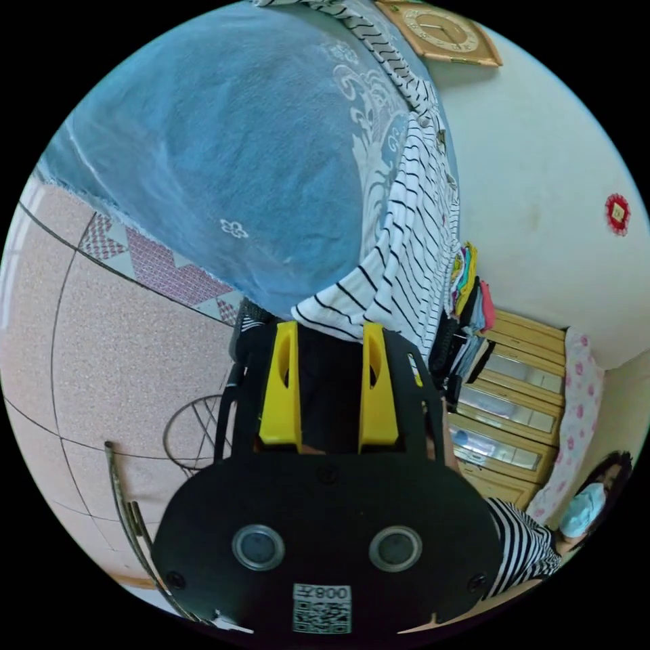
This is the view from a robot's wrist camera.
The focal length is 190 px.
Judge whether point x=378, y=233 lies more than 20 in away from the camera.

no

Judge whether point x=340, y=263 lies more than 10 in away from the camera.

no

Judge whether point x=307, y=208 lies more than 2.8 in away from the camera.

yes

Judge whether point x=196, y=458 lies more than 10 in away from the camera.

yes

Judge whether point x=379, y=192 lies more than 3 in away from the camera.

yes

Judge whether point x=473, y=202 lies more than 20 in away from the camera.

yes

